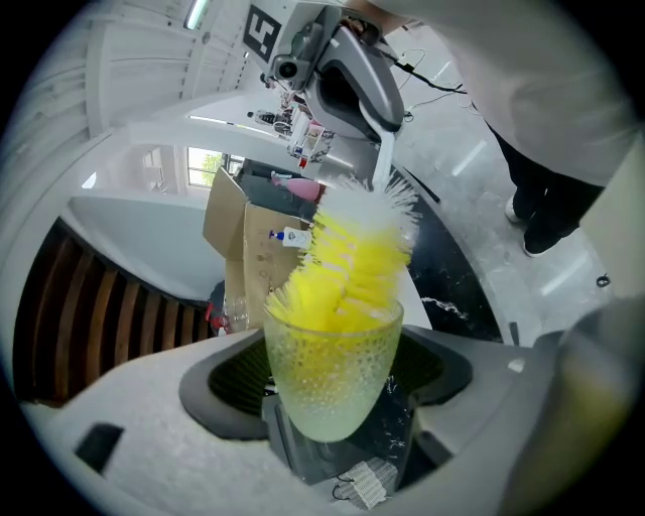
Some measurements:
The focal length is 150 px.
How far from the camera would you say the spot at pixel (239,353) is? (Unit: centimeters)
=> Maybe 6.6cm.
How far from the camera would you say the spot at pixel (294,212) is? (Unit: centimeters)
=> Maybe 135.6cm.
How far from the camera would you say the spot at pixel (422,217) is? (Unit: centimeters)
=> Maybe 23.1cm.
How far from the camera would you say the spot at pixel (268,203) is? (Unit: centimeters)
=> Maybe 124.1cm.
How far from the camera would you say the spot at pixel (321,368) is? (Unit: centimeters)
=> Maybe 7.0cm.
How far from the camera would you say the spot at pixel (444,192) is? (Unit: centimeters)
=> Maybe 89.2cm.
